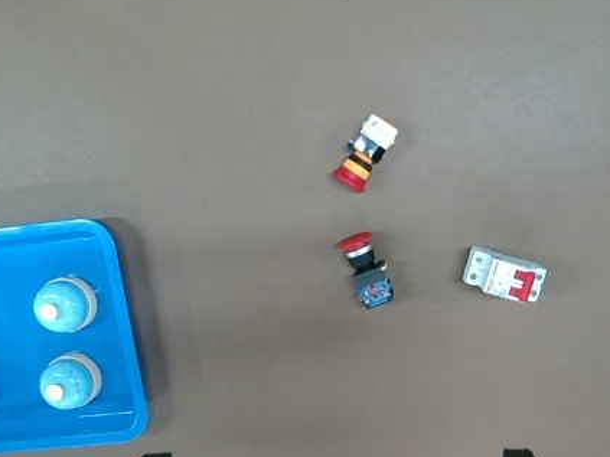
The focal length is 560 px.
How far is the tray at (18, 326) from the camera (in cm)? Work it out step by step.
True size: about 26.5 cm
Edge pixels: (10, 228), (30, 449)
Size in pixels = sqrt((30 - 10)^2 + (449 - 228)^2) = 222 px
Depth = focal length * true size / size in pixels = 560 * 26.5 / 222 = 66.8 cm
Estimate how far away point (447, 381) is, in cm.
64.2
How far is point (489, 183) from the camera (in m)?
0.602
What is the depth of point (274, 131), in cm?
60.5
